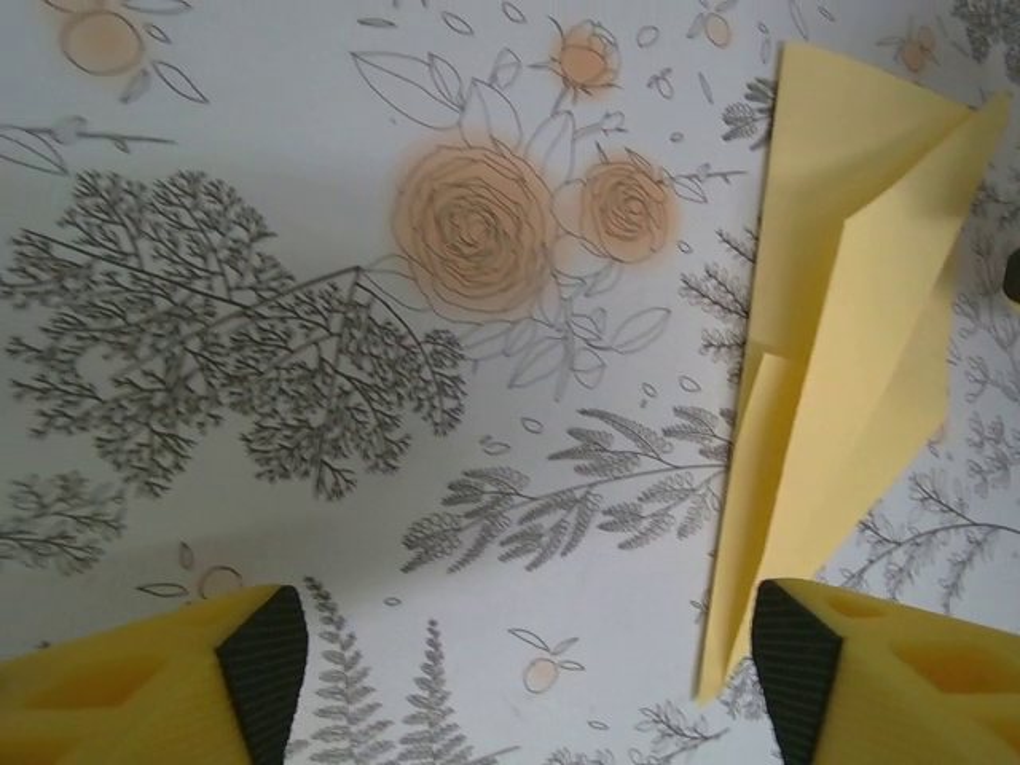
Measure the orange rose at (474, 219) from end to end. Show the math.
Actual size ~ 3.8 cm
Edge pixels: (473, 149), (476, 312)
Apparent size = sqrt((476 - 473)**2 + (312 - 149)**2) = 163 px
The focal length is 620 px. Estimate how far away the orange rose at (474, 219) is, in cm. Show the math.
Depth = focal length * actual size / apparent size = 620 * 3.8 / 163 = 14.5 cm
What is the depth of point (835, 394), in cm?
16.5
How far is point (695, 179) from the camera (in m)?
0.17
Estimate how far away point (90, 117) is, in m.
0.11
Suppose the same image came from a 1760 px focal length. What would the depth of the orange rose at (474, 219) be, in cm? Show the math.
Depth = focal length * actual size / apparent size = 1760 * 3.8 / 163 = 41.0 cm
